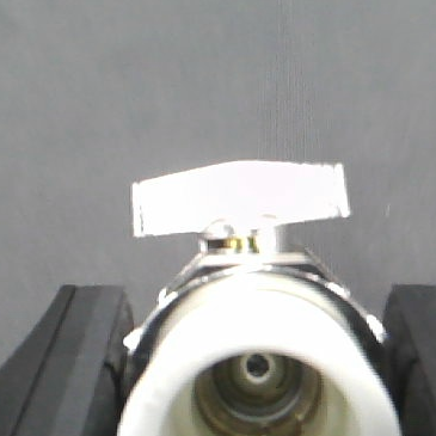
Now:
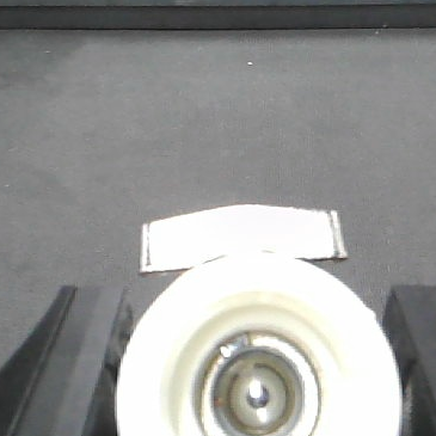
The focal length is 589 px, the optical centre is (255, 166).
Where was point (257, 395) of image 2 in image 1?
moved
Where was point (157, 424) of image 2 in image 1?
moved
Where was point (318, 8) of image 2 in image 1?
out of view
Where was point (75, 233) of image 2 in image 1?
[30, 98]
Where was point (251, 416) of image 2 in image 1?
moved
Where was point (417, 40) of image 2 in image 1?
out of view
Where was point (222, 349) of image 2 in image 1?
moved
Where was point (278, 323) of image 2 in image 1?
moved
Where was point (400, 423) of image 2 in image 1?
moved
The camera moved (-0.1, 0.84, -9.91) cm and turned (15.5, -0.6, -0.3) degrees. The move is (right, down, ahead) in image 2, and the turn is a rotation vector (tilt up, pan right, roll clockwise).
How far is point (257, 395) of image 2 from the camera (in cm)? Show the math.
Same point in image 1: it moved, so can't triangulate
Estimated depth: about 10.3 cm
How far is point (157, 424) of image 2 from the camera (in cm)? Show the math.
Same point in image 1: it moved, so can't triangulate
Estimated depth: about 9.0 cm
